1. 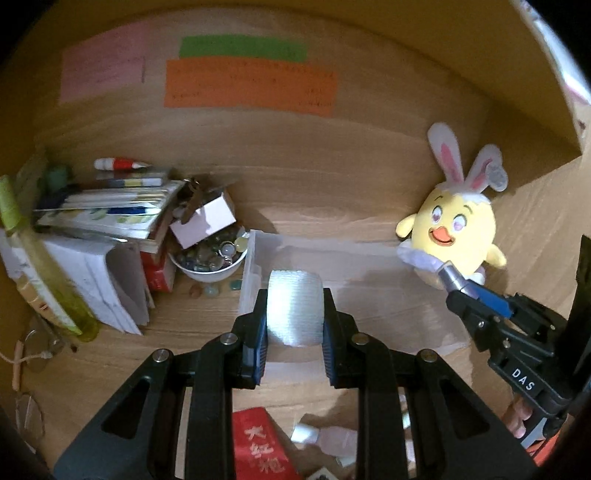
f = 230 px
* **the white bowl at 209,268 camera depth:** 245 mm.
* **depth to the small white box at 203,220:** 237 mm.
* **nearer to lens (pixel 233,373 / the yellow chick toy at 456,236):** Pixel 233,373.
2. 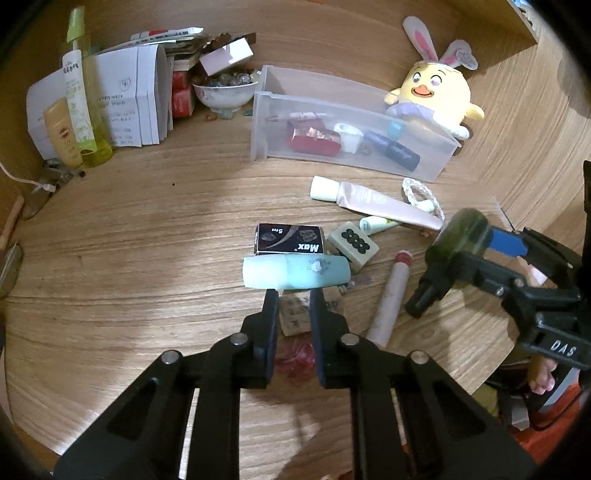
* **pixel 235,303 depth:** 137 mm.
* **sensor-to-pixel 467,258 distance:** 106 mm.
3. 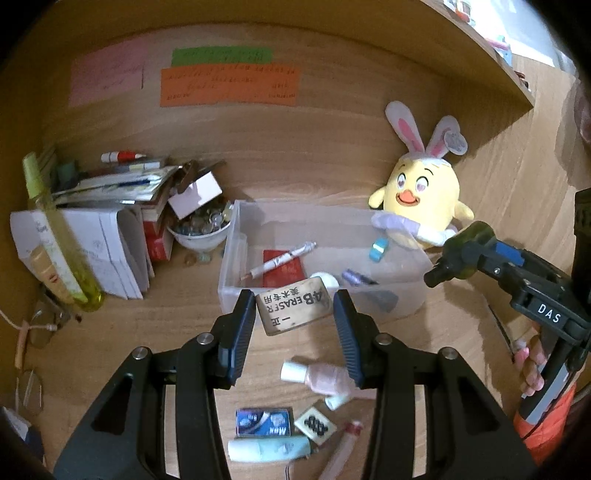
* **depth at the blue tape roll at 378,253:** 344 mm.
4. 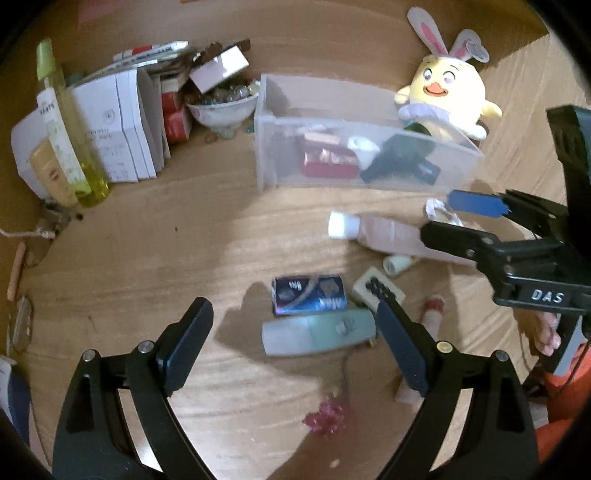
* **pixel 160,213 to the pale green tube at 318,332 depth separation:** 64 mm.
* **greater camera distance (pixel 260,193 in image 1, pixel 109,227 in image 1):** Pixel 260,193 in image 1.
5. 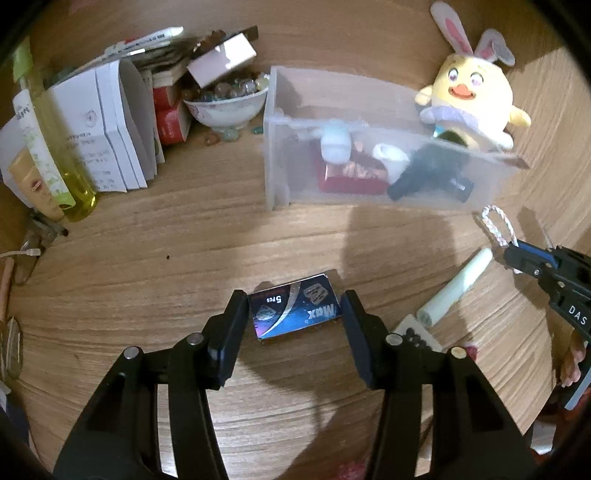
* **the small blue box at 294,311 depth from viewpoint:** 119 mm.
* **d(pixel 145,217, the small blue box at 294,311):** 150 mm.
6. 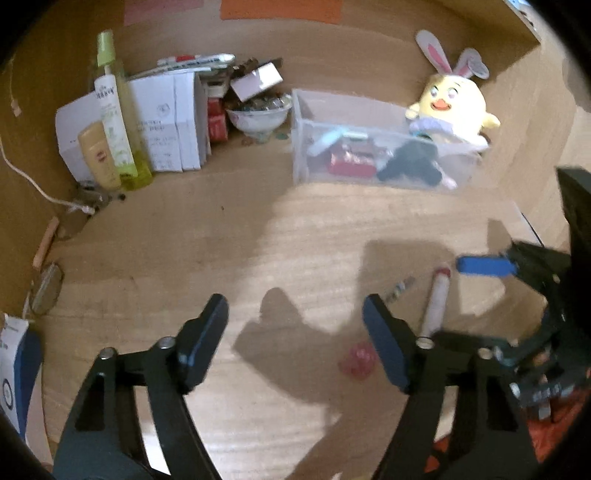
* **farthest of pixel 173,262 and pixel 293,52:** Pixel 293,52.
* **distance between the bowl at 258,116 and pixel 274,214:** 170 mm.
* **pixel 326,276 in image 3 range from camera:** 289 mm.
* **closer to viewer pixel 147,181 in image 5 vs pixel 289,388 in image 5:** Pixel 289,388 in image 5.
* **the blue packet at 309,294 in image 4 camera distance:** 149 mm.
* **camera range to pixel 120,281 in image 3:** 220 mm.
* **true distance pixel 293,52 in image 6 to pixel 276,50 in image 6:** 31 mm.
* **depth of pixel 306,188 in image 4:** 224 mm.
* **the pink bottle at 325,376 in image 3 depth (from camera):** 191 mm.
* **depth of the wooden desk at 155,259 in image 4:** 162 mm.
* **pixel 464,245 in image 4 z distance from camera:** 106 mm.
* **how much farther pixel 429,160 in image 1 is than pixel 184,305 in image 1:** 71 mm.
